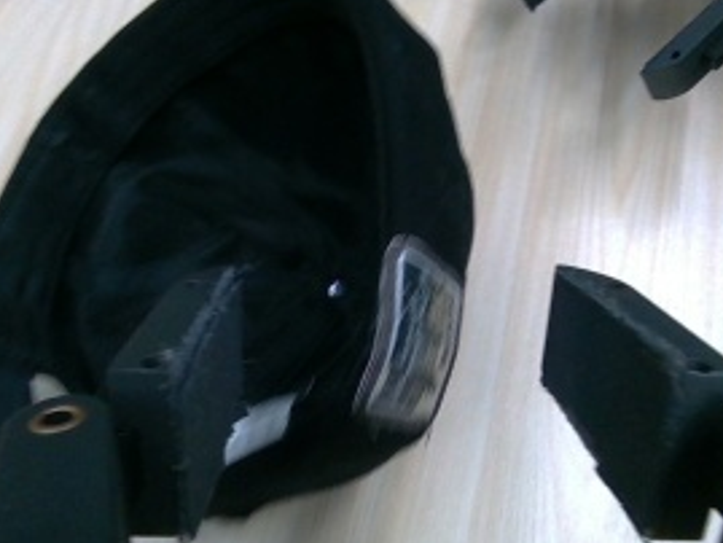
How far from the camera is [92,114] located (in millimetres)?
255

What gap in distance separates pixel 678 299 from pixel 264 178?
6.96 inches

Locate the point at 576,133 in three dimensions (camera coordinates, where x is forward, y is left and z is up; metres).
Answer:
(0.273, -0.100, 0.064)

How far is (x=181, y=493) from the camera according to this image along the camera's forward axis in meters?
0.073

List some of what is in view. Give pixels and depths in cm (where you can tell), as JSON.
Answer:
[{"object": "black cap", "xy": [219, 205], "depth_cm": 25.1}, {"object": "shiny clear tag", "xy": [412, 331]}]

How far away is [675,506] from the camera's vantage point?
7.5 centimetres

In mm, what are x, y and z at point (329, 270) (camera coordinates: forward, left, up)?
(240, 13, 1)

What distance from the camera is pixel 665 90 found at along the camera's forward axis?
22.0 centimetres

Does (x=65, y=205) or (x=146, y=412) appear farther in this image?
(x=65, y=205)

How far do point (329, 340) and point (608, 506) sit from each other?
0.373ft

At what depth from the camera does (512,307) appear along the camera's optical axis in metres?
0.236

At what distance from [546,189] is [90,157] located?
20.3 cm

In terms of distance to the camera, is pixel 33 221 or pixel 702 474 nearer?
pixel 702 474

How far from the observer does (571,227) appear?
251mm

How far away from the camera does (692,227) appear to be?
24.9 cm

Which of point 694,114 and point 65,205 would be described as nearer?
point 65,205

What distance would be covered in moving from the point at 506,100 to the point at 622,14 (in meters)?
0.087

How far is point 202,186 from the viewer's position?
9.96 inches
